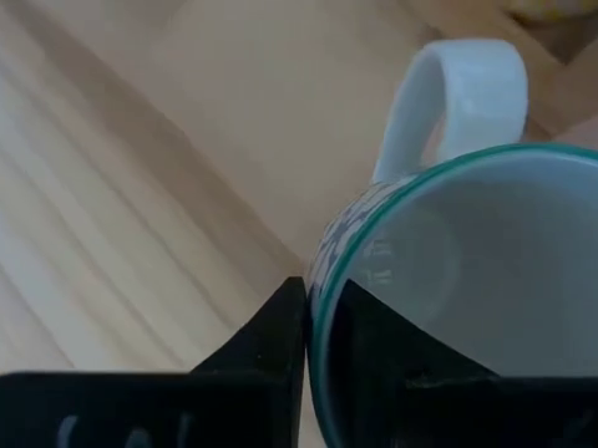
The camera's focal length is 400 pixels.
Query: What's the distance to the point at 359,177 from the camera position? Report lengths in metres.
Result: 0.195 m
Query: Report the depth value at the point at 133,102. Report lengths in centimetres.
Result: 22.4 cm
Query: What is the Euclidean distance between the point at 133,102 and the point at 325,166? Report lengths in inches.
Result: 4.6 in
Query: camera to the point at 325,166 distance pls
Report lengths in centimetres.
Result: 19.9 cm
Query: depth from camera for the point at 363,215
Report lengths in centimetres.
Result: 9.1 cm
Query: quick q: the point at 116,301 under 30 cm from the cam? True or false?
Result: true
